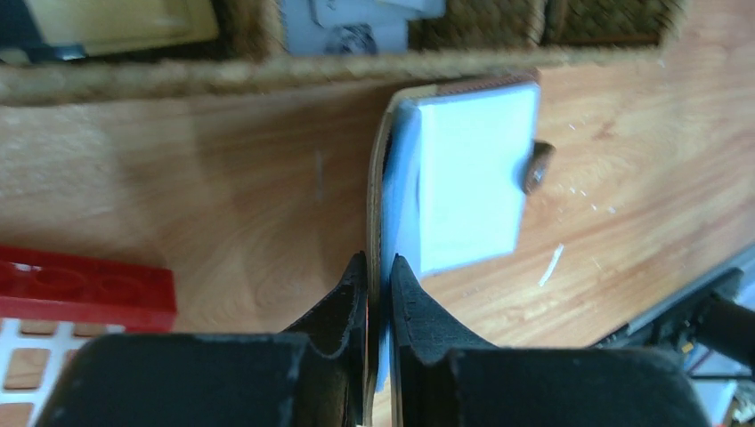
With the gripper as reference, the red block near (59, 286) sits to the left.
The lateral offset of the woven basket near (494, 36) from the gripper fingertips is 4.6cm to the right.
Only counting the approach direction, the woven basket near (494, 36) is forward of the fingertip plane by 7.7cm.
